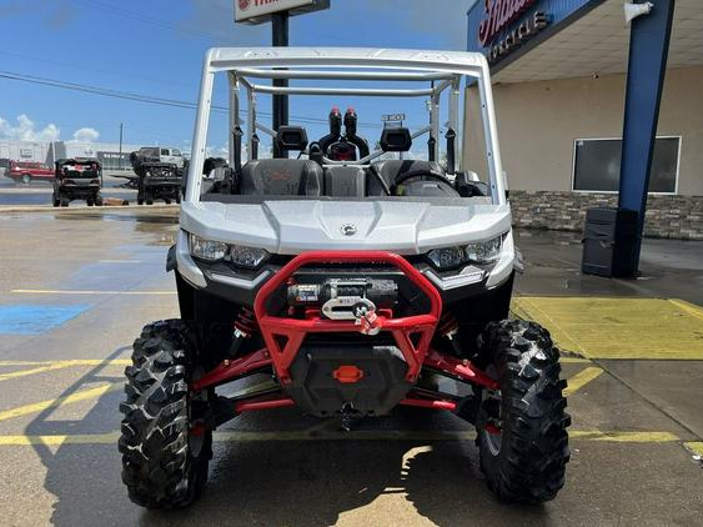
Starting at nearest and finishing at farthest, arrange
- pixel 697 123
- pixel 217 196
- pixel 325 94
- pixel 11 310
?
pixel 217 196 < pixel 325 94 < pixel 11 310 < pixel 697 123

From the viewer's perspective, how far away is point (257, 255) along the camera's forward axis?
9.92 feet

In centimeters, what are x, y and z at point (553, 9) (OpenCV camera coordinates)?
(379, -476, 1275)

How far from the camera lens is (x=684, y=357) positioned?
605 cm

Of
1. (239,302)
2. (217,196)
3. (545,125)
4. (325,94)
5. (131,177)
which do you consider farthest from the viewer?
(131,177)

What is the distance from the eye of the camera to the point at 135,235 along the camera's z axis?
1637 cm

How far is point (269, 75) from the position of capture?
452 centimetres

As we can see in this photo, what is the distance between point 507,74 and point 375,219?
15.7 meters

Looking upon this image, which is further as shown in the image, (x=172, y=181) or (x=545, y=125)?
(x=172, y=181)

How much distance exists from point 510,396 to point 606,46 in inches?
502

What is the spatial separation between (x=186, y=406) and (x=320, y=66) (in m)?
2.02

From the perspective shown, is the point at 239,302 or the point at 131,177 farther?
the point at 131,177

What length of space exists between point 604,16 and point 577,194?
6.62 meters

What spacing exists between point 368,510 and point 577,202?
15882 mm

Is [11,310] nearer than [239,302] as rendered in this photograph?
No

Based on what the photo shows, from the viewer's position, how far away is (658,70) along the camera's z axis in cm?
965

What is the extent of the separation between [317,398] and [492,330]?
99cm

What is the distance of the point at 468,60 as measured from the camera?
383cm

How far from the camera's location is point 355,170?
14.2ft

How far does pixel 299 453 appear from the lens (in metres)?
4.03

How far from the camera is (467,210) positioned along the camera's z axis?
3356 millimetres

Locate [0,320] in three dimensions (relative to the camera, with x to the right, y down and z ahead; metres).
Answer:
(-3.70, 0.60, 7.28)

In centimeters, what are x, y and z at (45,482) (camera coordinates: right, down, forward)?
(-160, 114, 360)
